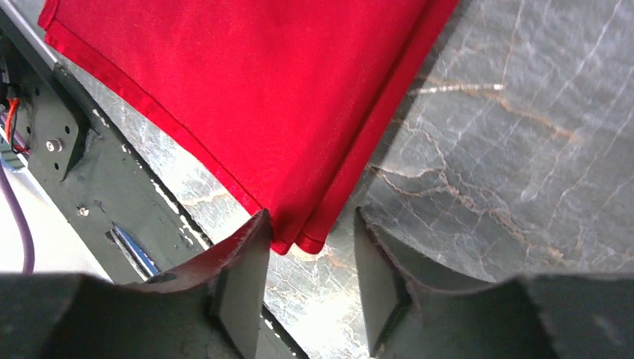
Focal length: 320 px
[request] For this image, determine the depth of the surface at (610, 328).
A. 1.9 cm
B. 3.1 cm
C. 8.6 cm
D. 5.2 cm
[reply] B
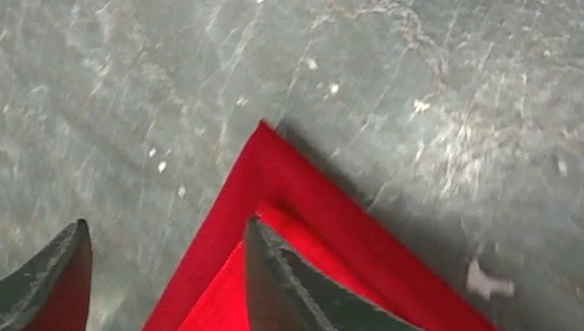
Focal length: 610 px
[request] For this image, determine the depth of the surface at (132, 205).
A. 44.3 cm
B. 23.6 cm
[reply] B
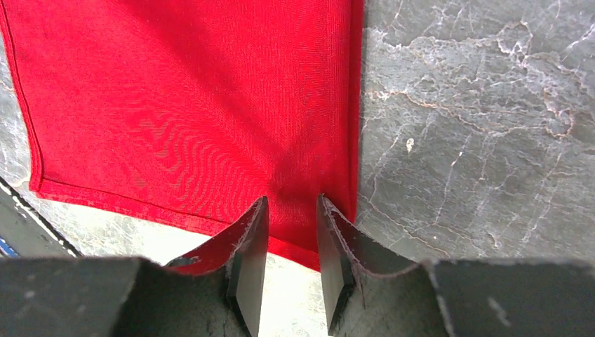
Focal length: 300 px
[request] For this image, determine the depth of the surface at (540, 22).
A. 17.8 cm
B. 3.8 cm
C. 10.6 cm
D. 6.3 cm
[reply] C
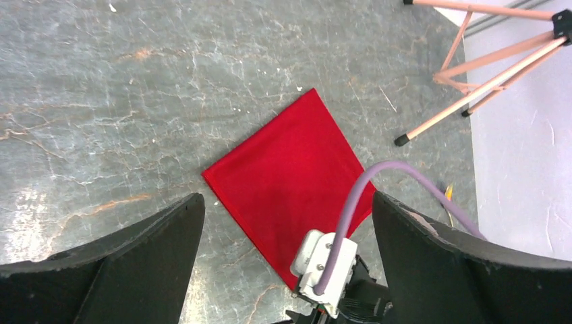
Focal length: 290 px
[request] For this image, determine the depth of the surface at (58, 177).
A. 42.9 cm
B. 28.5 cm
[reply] B
